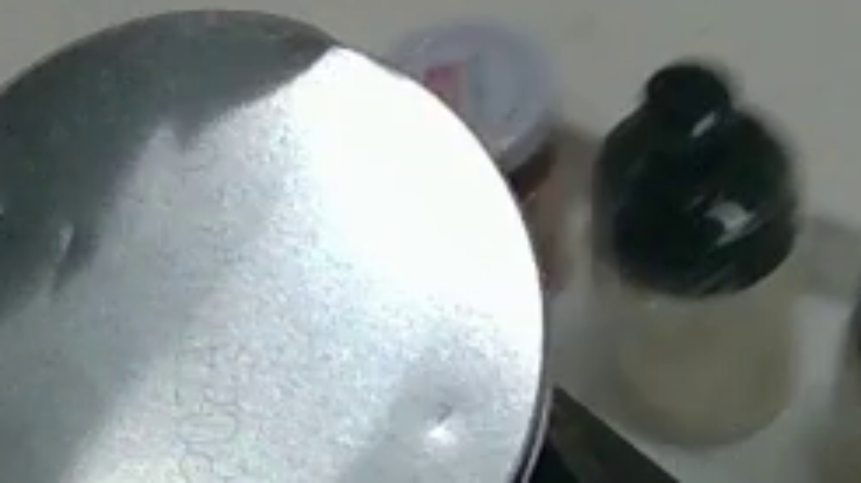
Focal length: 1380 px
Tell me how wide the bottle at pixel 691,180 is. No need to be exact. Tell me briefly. I'd estimate 2in.
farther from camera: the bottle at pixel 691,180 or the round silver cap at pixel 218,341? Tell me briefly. It's the bottle.
